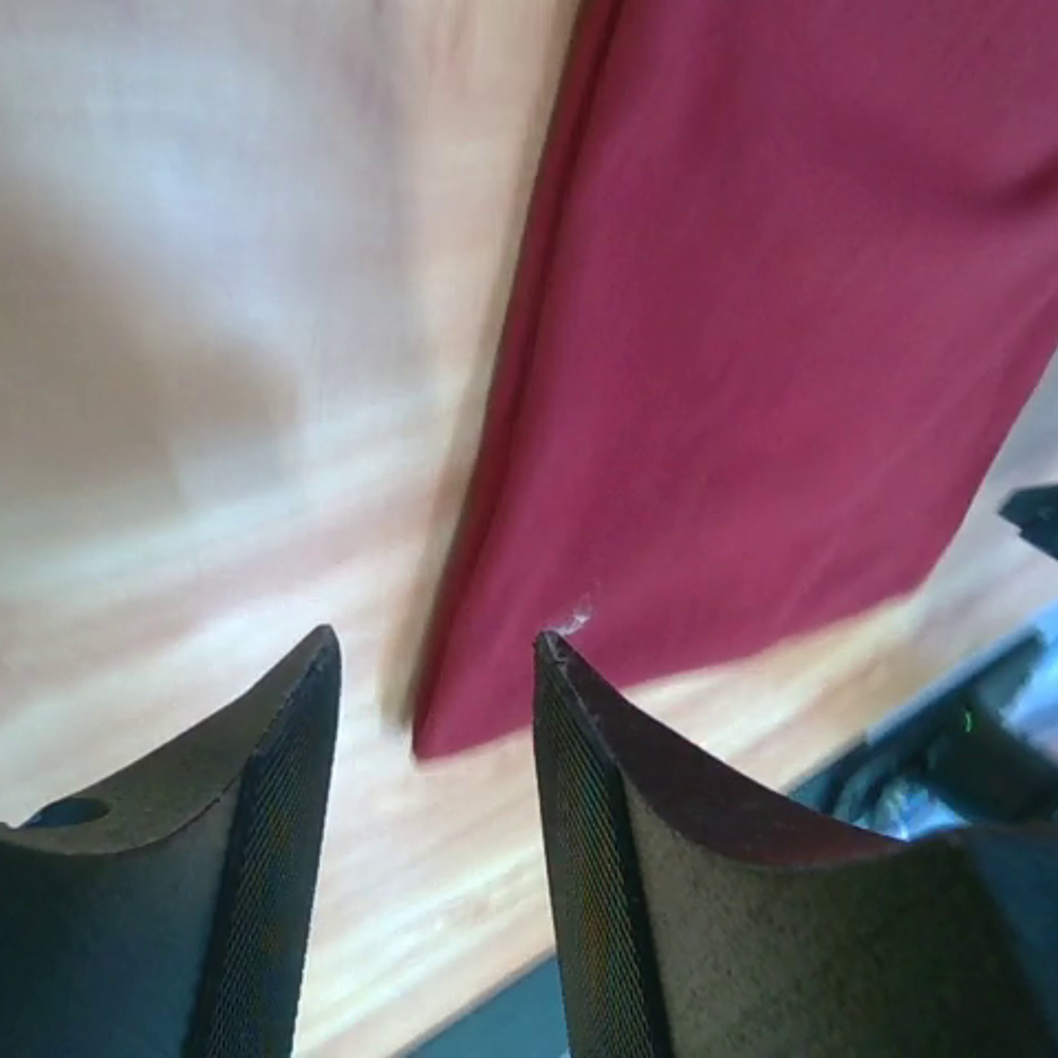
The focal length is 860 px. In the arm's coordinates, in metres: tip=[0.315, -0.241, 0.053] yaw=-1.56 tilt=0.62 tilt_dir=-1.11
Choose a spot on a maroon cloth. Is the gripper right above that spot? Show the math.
Maroon cloth: at (825, 221)
Spot straight below the gripper: (318, 529)
Error right in the picture ≈ 0.140 m
Error up in the picture ≈ 0.045 m
Picture right, in the arm's axes = (cos(yaw), sin(yaw)) = (cos(-1.56), sin(-1.56)) = (0.011, -1.000)
Picture up, in the arm's axes = (-sin(yaw), cos(yaw)) = (1.000, 0.011)
Move = error right × picture right + error up × picture up = 0.140 × (0.011, -1.000) + 0.045 × (1.000, 0.011) = (0.047, -0.140) m
New position = tip + move = (0.315, -0.241) + (0.047, -0.140) = (0.362, -0.381) m
Distance to move = √(0.047² + (-0.140)²) = 0.148 m
Lined up (within 0.02 m)? 0.148 ≥ 0.02, so no
